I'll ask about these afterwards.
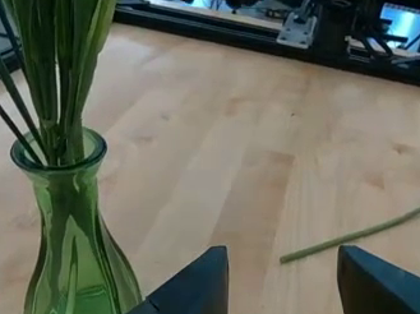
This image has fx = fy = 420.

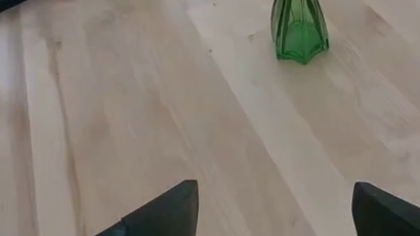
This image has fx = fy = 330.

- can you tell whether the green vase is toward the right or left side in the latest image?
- Right.
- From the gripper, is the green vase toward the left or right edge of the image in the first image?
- Left.
